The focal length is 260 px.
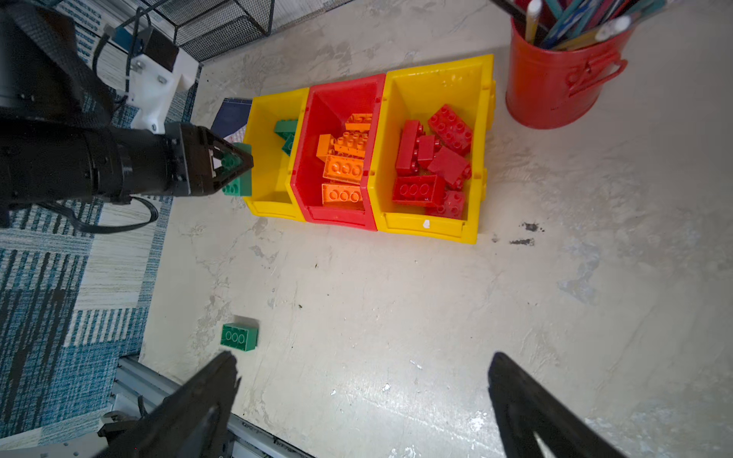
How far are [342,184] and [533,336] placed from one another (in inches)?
11.18

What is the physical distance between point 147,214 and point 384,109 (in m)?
0.68

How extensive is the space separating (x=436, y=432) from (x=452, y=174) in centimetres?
27.8

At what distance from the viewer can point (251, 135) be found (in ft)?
1.40

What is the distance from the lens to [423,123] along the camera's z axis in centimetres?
36.1

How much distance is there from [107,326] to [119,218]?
0.23 m

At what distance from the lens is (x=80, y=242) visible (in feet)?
1.80

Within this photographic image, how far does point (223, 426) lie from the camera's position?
0.09 m

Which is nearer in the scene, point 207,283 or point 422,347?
point 422,347

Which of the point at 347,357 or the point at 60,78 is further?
the point at 347,357

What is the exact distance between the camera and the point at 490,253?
30.2cm

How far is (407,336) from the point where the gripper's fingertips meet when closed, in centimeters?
25.4

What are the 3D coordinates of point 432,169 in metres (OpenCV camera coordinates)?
(0.086, -0.064, 0.315)

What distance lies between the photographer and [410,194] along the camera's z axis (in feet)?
1.08

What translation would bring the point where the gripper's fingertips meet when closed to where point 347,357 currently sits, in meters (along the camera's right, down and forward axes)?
(-0.020, 0.121, 0.264)

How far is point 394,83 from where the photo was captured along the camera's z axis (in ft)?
1.04

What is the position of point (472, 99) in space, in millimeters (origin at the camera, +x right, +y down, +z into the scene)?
(135, -145, 315)

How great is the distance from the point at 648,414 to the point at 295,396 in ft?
1.29

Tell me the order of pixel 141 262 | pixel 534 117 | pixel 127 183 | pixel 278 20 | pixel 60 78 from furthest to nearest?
1. pixel 141 262
2. pixel 278 20
3. pixel 534 117
4. pixel 127 183
5. pixel 60 78

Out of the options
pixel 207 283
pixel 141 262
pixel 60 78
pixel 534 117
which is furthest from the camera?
pixel 141 262

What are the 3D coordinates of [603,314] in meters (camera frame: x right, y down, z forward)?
(0.234, 0.080, 0.249)

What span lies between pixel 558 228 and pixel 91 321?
884mm

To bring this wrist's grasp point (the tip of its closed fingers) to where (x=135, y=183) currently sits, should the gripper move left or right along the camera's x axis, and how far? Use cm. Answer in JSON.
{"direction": "left", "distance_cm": 20.1}

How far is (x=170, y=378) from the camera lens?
0.52 m

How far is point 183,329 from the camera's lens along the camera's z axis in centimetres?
52.9

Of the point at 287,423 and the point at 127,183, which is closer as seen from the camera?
the point at 127,183

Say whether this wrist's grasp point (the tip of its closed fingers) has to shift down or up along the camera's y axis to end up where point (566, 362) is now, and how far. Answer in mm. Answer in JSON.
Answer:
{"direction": "down", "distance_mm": 77}
